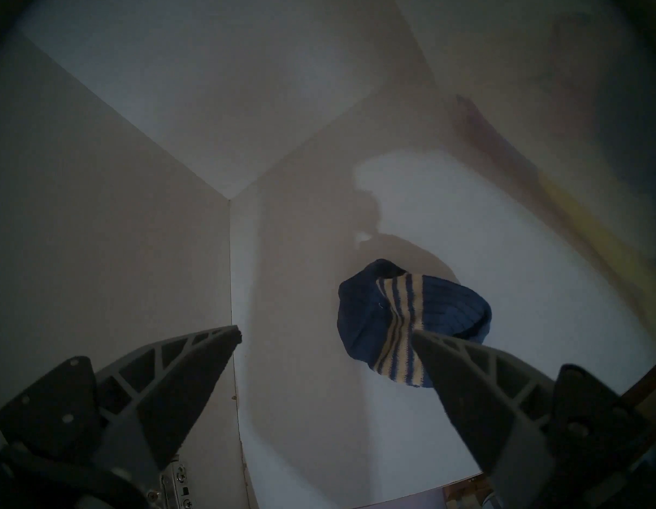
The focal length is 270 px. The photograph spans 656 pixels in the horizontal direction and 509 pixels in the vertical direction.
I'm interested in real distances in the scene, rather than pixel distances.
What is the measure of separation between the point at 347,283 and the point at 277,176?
0.316m

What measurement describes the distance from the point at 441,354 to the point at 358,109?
0.461 meters

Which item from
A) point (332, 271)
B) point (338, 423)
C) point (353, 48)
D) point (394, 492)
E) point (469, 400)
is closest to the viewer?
point (469, 400)

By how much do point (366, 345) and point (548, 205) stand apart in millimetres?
202

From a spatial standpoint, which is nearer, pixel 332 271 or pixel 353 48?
pixel 332 271

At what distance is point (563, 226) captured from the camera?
19.8 cm

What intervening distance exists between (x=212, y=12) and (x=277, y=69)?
4.96 inches

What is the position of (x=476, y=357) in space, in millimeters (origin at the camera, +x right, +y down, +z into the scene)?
(47, 33, 79)

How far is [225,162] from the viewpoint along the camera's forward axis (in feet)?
1.558

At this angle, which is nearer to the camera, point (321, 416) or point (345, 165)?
point (321, 416)

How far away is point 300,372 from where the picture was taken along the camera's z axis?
0.283 metres

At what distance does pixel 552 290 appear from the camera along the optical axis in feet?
0.612

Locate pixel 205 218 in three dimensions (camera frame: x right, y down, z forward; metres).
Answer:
(-0.212, -0.063, 0.442)

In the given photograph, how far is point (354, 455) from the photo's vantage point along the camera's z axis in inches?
8.48

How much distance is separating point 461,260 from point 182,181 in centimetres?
44.1

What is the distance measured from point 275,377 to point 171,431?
0.829 feet

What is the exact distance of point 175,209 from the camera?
38.9cm

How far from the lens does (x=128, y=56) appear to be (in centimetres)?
30.1

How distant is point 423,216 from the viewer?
28.3 cm

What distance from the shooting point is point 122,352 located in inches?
9.01

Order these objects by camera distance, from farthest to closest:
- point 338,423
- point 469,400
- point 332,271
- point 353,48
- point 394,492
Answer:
point 353,48
point 332,271
point 338,423
point 394,492
point 469,400

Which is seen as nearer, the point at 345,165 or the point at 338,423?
the point at 338,423

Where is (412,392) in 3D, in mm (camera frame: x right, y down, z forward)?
(73, 117, 215)
